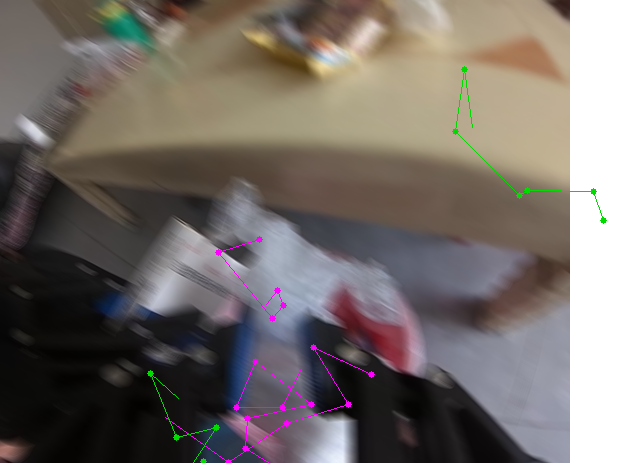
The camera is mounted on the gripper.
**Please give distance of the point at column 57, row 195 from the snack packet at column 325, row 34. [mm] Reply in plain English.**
Close to 2175 mm.

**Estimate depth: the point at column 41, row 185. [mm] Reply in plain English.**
Depth: 1263 mm.

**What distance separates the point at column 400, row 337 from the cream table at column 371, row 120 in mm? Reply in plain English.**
~233 mm

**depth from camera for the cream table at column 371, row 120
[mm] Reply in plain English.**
Somewhere near 162 mm.

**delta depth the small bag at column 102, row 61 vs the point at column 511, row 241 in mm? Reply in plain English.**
The small bag at column 102, row 61 sits 329 mm further back.

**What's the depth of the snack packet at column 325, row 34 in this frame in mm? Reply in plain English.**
It's roughly 195 mm from the lens.

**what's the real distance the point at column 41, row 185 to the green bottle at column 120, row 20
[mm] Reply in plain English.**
1401 mm or so.

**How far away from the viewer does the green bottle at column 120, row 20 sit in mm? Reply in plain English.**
That's 475 mm.

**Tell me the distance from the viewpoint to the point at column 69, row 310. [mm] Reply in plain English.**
125 mm.

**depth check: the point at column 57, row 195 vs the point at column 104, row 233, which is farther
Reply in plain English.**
The point at column 57, row 195 is the farther one.

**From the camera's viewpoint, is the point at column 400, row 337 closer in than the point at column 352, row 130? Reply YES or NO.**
NO

